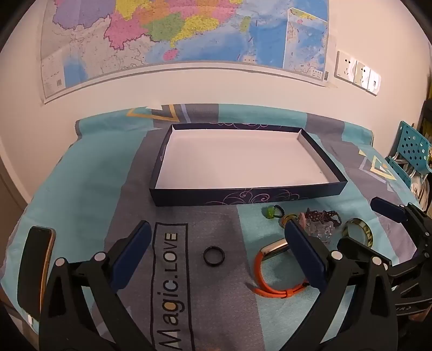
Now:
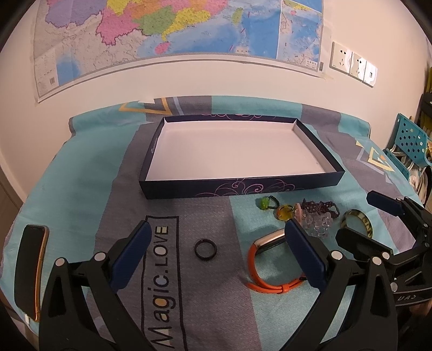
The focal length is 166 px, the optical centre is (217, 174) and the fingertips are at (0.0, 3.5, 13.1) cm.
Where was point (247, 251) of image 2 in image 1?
[253, 258]
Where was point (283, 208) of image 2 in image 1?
[287, 217]
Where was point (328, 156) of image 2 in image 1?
[331, 165]
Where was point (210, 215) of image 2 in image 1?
[218, 223]
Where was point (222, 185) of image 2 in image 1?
[230, 194]
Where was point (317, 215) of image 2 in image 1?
[320, 224]
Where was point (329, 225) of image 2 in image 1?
[331, 233]
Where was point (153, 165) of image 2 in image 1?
[162, 172]
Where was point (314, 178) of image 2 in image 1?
[318, 188]
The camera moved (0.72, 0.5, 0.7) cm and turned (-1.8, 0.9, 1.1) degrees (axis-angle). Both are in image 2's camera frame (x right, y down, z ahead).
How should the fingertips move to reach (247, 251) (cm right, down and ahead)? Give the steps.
In image 1: (253, 258)
Lens distortion: too large to triangulate
Depth by eye: about 15.5 cm
Right of the camera: about 3.1 cm
Down from the camera: about 7.9 cm
From the fingertips = (right, down, depth) - fingertips = (3.1, 7.9, 15.5) - (0.0, 3.5, 13.1) = (3.1, 4.4, 2.4) cm
Between the fingers? no
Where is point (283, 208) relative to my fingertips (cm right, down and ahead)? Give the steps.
In image 1: (287, 217)
Lens distortion: small
Corrected for the turn = (287, 217) rotated by (1.8, -0.9, -1.1) degrees = (284, 210)
Disparity in y = 210 - 208 = 2 px, too small to triangulate
Depth by eye: about 18.6 cm
Right of the camera: about 7.9 cm
Down from the camera: about 4.1 cm
From the fingertips = (right, down, depth) - fingertips = (7.9, 4.1, 18.6) - (0.0, 3.5, 13.1) = (7.9, 0.6, 5.5) cm
Between the fingers? no
